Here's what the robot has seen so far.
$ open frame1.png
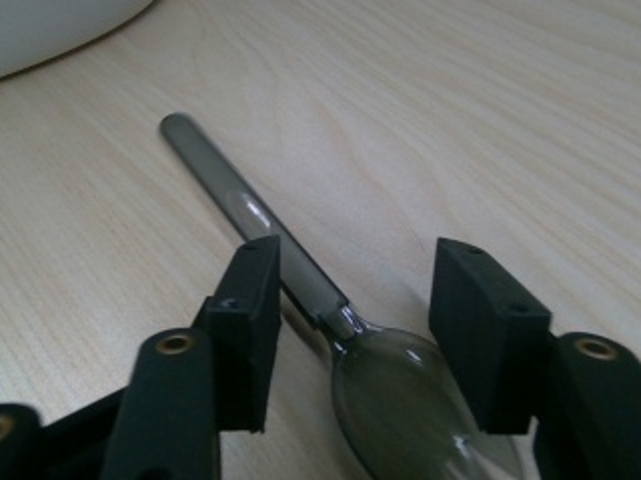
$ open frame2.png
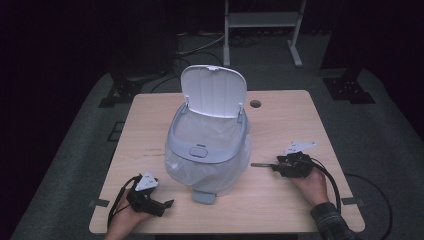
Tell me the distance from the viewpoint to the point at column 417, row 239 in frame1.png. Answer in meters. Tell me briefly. 0.123m.
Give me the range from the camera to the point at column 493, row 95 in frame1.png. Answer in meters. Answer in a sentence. The point at column 493, row 95 in frame1.png sits about 0.148m away.
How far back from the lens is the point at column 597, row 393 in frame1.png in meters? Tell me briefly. About 0.054m.
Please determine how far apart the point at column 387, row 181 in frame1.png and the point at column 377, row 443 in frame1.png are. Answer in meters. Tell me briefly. Somewhere around 0.076m.
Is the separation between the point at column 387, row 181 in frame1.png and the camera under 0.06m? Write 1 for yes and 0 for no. 0
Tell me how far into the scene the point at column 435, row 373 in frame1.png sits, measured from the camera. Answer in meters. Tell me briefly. Roughly 0.084m from the viewpoint.
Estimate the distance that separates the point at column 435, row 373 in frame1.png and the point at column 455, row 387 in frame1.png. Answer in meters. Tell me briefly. Approximately 0.004m.
